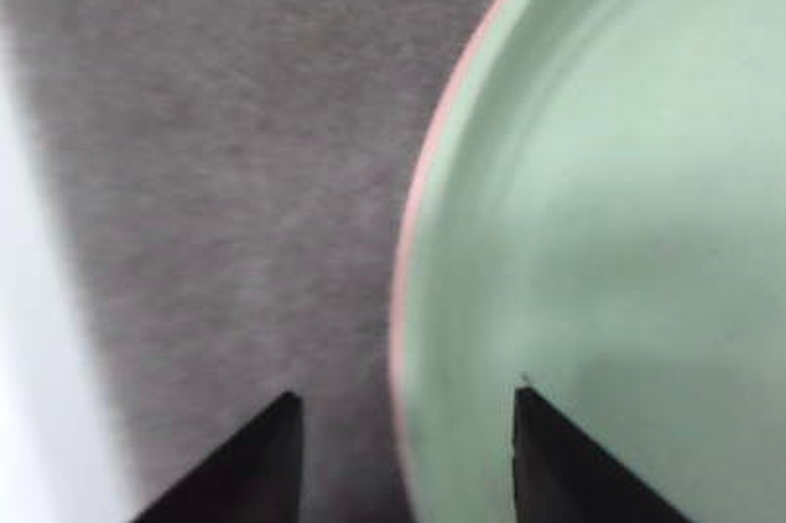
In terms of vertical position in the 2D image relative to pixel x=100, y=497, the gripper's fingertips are further up.
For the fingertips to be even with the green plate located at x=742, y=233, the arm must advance 5.8 cm.
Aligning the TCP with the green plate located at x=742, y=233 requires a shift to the right.
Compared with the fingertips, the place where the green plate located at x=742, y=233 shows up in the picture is higher.
